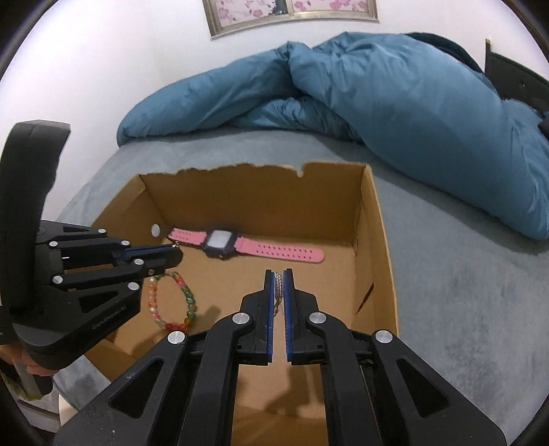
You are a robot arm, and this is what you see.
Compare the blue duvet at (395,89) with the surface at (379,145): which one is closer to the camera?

The blue duvet at (395,89)

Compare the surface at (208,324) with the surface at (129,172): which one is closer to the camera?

The surface at (208,324)

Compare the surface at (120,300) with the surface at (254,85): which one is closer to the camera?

The surface at (120,300)

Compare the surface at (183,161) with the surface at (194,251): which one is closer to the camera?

The surface at (194,251)

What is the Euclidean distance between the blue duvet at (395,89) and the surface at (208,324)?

38.9 centimetres

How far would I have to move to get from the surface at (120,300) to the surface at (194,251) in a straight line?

20.0 centimetres

